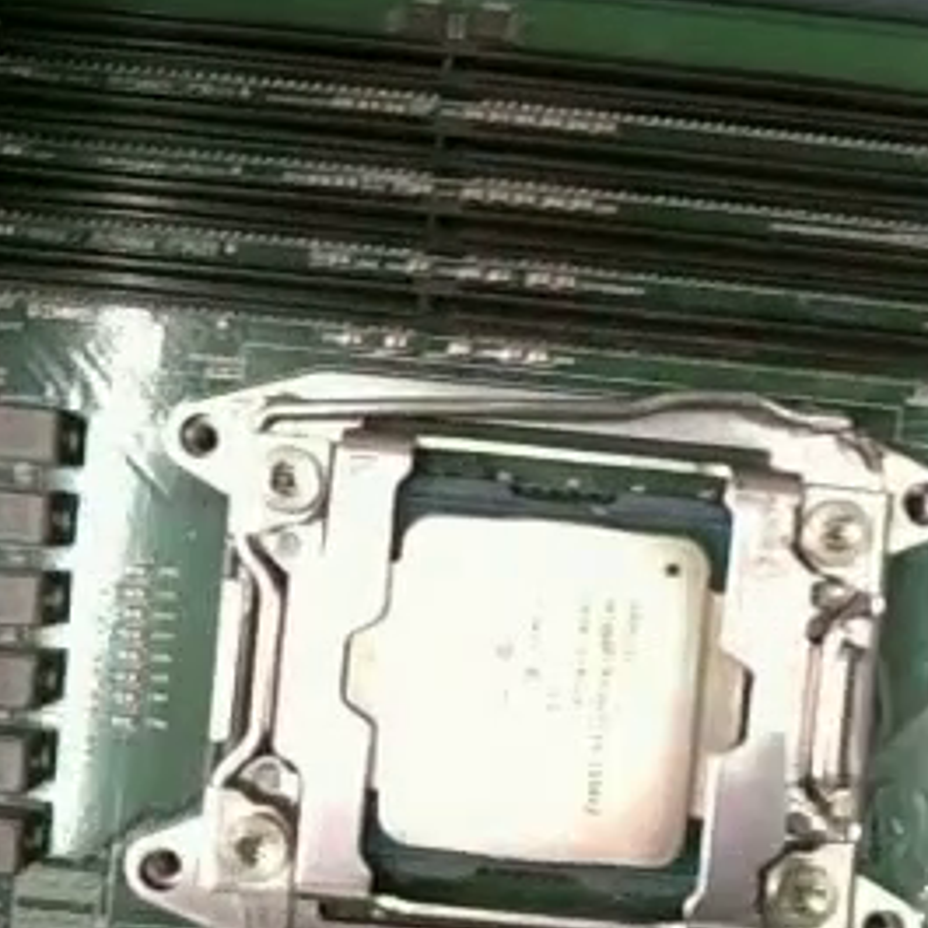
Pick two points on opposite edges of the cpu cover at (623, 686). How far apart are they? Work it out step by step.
Actual size: about 8.3 cm
Edges: (219, 664), (873, 701)
Size in the image = sqrt((873 - 219)^2 + (701 - 664)^2) = 655 px
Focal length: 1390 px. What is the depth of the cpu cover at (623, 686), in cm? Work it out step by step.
Distance from the camera = focal length * actual size / size in the image = 1390 * 8.3 / 655 = 17.6 cm
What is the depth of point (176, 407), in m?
0.179
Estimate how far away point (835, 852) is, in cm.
17.6
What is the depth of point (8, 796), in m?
0.177
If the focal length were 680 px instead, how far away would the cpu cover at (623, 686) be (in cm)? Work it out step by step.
Distance from the camera = focal length * actual size / size in the image = 680 * 8.3 / 655 = 8.6 cm
